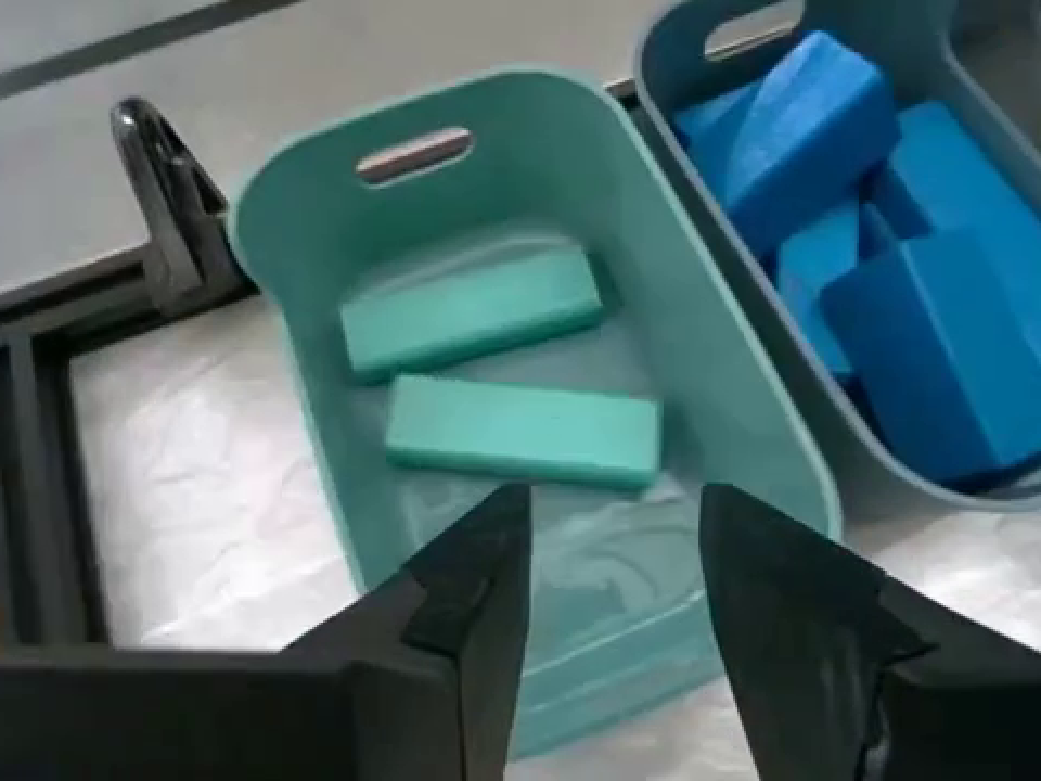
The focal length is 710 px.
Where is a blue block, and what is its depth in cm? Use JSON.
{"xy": [922, 322], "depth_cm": 17.6}
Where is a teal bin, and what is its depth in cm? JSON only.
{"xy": [478, 174], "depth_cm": 20.9}
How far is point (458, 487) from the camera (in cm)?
20.5
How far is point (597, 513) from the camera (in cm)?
20.4
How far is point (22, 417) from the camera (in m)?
0.20
